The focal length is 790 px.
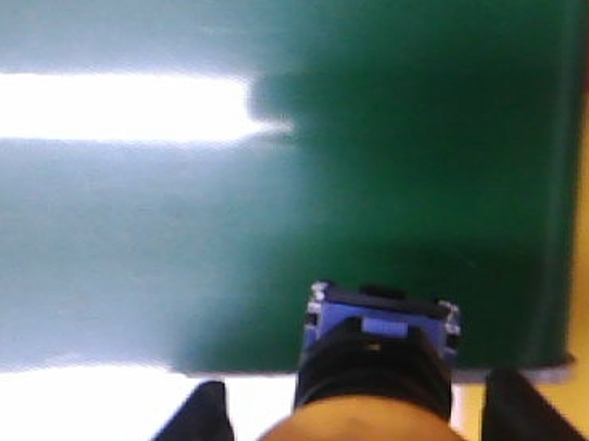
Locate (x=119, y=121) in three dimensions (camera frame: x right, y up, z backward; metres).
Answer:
(-0.047, 0.027, -0.217)

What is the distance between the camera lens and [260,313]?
0.732 ft

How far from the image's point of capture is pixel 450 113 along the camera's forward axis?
21.3 cm

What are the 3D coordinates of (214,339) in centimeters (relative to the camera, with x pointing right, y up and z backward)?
(-2.2, -3.3, -22.5)

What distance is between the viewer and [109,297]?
0.735ft

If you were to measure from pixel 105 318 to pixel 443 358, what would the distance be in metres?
0.105

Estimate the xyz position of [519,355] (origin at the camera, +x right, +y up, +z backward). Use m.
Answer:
(0.064, -0.039, -0.222)

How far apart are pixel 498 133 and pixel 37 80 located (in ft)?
0.408

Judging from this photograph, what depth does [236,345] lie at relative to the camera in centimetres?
22.5

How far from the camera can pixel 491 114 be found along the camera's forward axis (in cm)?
21.3

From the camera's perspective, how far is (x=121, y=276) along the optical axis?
8.78 inches

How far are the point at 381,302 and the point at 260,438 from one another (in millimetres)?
53

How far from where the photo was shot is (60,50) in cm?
21.5

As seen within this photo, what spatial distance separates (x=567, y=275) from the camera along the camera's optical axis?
0.222 meters

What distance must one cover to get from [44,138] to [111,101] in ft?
0.068

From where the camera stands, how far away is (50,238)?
22.2 centimetres

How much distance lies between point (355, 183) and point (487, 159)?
37 mm

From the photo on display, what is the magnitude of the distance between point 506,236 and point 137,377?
0.111 meters
